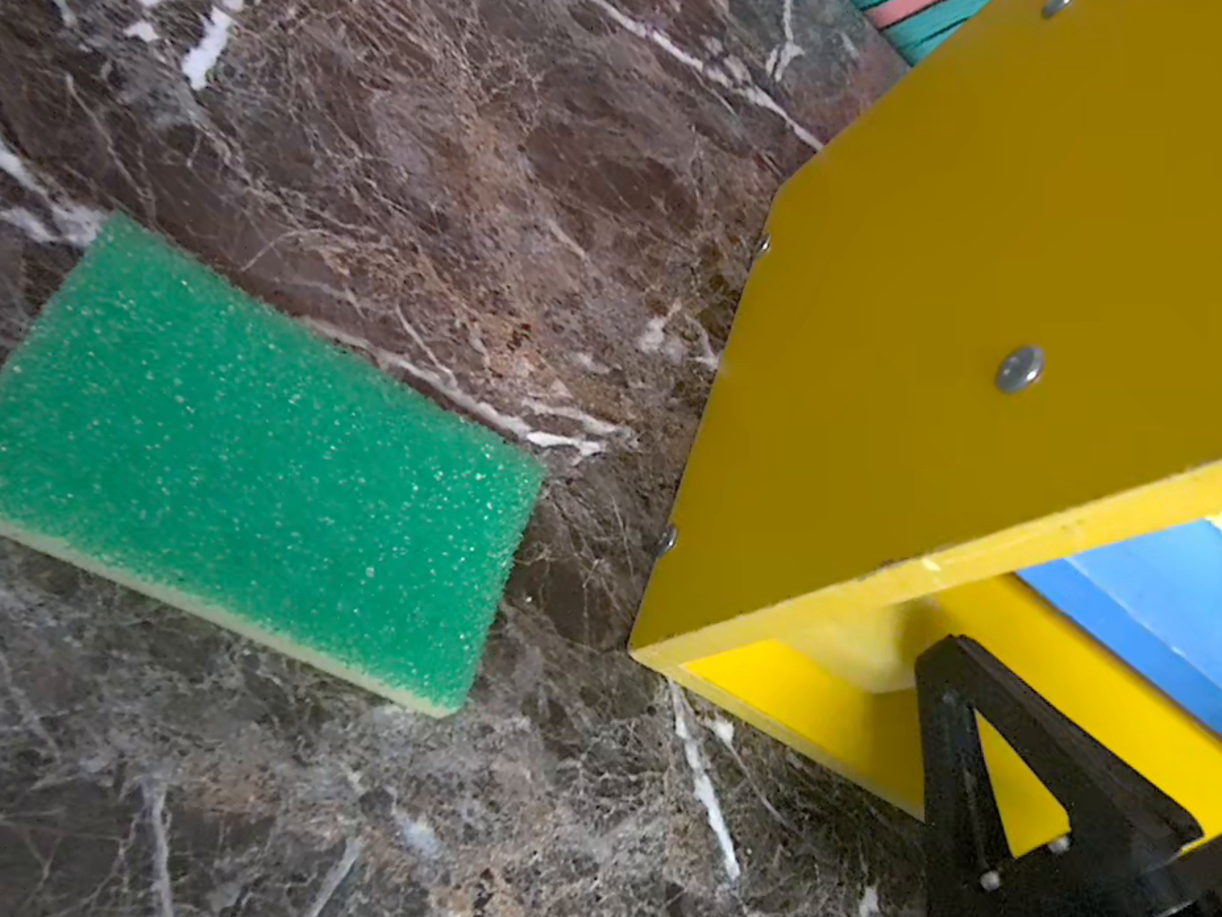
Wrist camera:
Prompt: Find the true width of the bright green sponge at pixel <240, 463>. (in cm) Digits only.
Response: 6.8

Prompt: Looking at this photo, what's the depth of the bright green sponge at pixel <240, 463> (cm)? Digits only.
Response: 20.3

